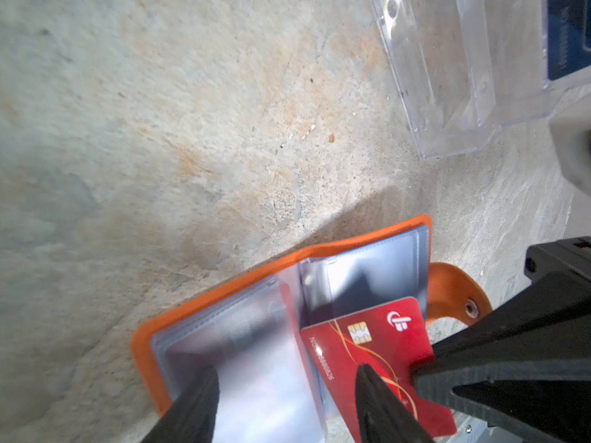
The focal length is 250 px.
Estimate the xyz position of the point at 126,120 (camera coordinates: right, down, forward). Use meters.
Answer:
(-0.051, -0.028, 0.074)

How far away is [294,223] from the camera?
0.378 ft

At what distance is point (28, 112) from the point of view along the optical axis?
0.202 feet

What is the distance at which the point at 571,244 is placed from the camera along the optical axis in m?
0.129

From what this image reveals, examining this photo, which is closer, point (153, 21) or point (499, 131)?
point (153, 21)

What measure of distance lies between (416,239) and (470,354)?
0.170 feet

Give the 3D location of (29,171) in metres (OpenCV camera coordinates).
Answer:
(-0.070, -0.012, 0.063)

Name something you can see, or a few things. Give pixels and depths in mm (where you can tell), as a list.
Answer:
- red card (366, 337): 112 mm
- open card holder (239, 325): 99 mm
- clear rack (443, 76)

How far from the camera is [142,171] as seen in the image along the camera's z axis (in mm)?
78

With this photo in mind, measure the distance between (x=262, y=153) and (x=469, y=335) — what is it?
11.9cm

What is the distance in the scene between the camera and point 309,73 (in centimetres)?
11.0

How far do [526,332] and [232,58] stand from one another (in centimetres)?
15.1

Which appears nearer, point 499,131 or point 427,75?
point 427,75

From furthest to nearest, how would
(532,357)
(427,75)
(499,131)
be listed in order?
(499,131), (427,75), (532,357)

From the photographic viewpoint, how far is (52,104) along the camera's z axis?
64 mm

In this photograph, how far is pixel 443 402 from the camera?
0.113 m

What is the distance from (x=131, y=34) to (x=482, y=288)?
1.153 ft

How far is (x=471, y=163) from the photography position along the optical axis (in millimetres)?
217
